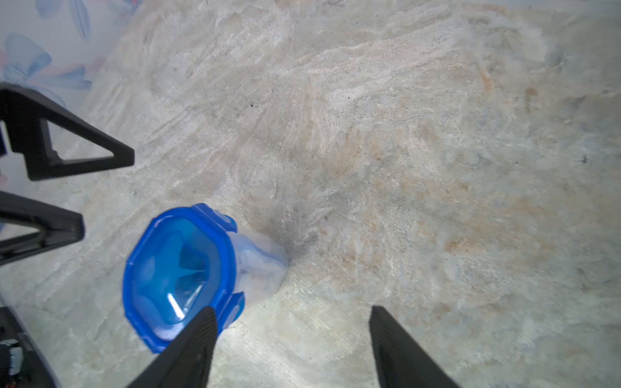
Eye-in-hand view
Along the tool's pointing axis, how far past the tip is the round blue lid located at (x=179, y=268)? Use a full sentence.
In the pointing direction, the distance still to close between the jaws and the round blue lid located at (x=179, y=268) is 5.3 centimeters.
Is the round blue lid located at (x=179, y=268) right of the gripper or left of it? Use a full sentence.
Relative to the gripper, the round blue lid located at (x=179, y=268) is on the left.
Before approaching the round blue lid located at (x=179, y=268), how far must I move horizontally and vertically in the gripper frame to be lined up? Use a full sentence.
The gripper should go 8.4 centimeters to the left and 2.6 centimeters down.
